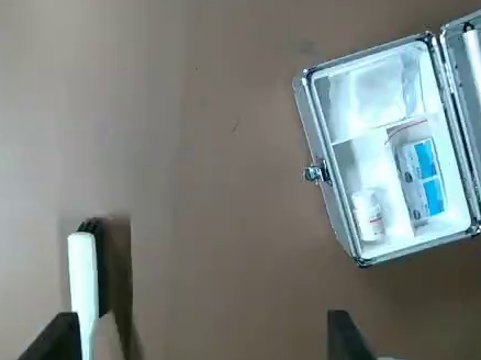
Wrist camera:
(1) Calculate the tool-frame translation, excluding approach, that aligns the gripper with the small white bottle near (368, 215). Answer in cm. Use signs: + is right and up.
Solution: 17.2, -4.5
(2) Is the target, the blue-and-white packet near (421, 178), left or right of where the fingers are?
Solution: right
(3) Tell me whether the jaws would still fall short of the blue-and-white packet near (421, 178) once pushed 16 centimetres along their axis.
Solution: yes
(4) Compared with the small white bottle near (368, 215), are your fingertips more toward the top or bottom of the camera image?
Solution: bottom
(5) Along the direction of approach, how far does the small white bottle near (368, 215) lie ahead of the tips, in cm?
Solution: 35.2
